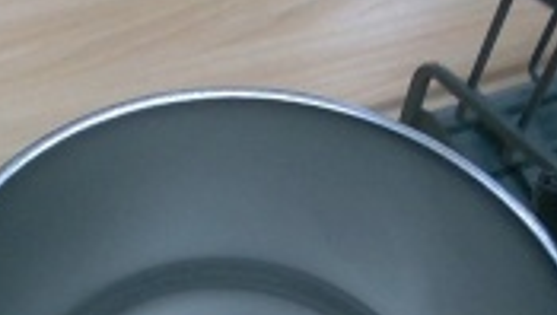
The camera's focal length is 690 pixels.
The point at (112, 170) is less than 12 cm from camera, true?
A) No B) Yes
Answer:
B)
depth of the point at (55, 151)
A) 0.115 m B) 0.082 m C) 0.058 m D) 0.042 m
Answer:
B)
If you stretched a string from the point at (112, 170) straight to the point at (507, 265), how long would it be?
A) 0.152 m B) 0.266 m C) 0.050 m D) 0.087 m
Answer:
C)
